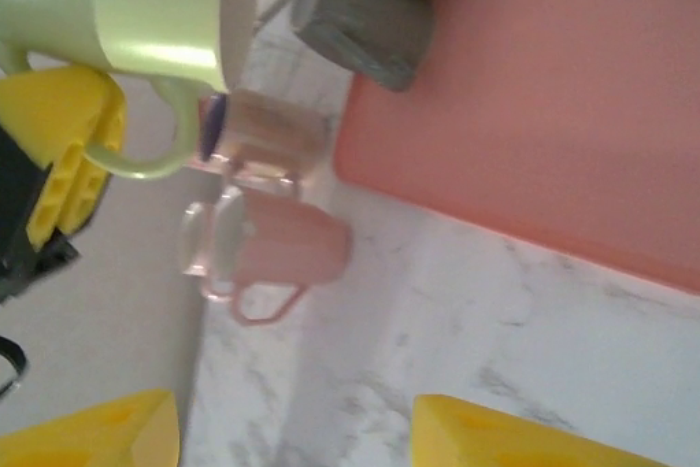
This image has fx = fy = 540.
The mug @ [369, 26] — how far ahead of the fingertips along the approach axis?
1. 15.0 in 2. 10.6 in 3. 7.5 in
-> 1.
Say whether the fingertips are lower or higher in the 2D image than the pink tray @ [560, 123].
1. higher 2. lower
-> 2.
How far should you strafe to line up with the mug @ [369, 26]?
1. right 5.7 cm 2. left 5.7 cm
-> 1.
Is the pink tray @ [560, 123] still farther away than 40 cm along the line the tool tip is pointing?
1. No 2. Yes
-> 1.
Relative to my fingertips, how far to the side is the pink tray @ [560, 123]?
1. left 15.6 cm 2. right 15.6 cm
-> 2.
